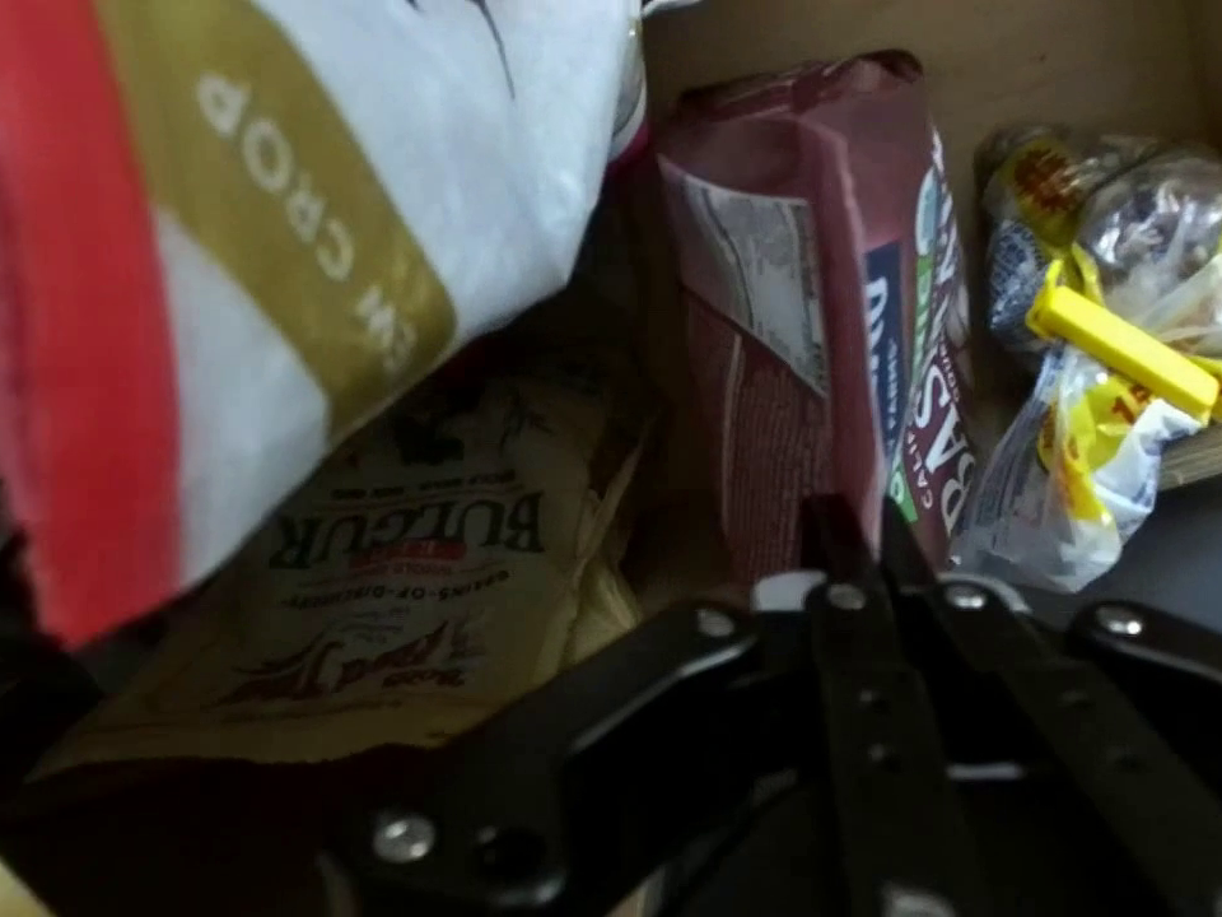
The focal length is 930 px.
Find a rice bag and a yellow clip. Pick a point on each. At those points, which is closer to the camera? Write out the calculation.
Rice bag: pixel (820, 305), depth ≈ 16.1 cm
Yellow clip: pixel (1127, 355), depth ≈ 24.7 cm
Depths: 16.1 < 24.7
Closer to the camera: rice bag
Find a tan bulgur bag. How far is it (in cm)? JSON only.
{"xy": [414, 561], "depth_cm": 27.5}
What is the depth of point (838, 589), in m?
0.13
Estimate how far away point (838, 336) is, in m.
0.16
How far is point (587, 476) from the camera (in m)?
0.29
